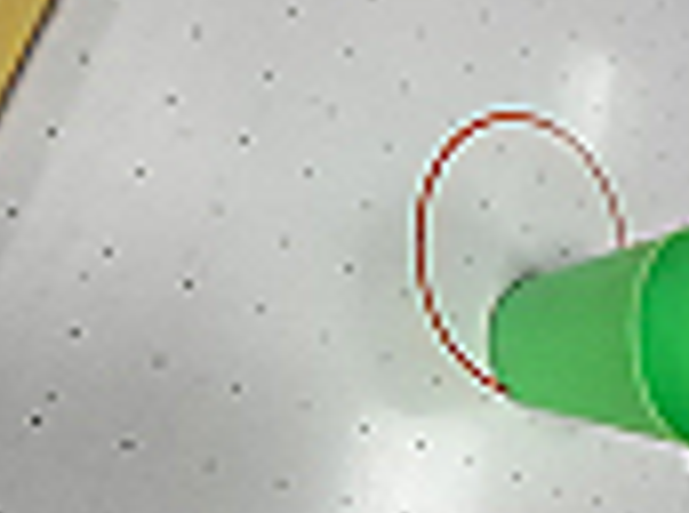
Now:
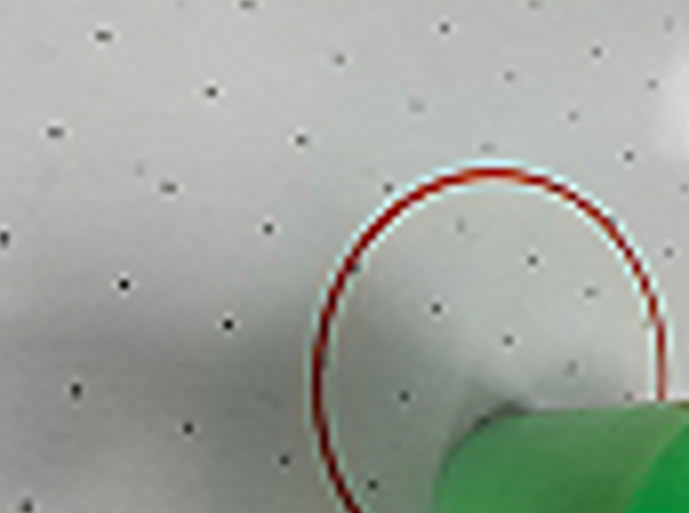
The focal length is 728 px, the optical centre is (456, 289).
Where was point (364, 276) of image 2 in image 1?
[445, 178]
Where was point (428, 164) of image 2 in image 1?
[477, 106]
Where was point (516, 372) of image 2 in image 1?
[533, 250]
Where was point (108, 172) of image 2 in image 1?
[296, 100]
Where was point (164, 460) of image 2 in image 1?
[335, 289]
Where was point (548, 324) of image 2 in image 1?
[553, 220]
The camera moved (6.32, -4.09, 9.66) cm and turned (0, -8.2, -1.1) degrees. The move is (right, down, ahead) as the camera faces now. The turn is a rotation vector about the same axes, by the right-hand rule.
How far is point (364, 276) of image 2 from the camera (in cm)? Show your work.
In image 1: (445, 178)
Lens distortion: small
Corrected for the turn = (445, 178) rotated by (0, 8.2, 1.1) degrees = (552, 178)
Parallax in x = 552 - 364 = 188 px
Pixels from centre = 552 - 456 = 96 px
Depth = (focal length · move right - pixels from centre · move ahead) / parallax = (728 · 6.32 - 96 · 9.66) / 188 = (4600.96 - 927.36) / 188 = 3673.6 / 188 = 19.5 cm
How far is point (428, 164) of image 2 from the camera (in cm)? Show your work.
In image 1: (477, 106)
Lens distortion: small
Corrected for the turn = (477, 106) rotated by (0, 8.2, 1.1) degrees = (586, 105)
Parallax in x = 586 - 428 = 158 px
Pixels from centre = 586 - 456 = 130 px
Depth = (focal length · move right - pixels from centre · move ahead) / parallax = (728 · 6.32 - 130 · 9.66) / 158 = (4600.96 - 1255.8) / 158 = 3345.16 / 158 = 21.2 cm
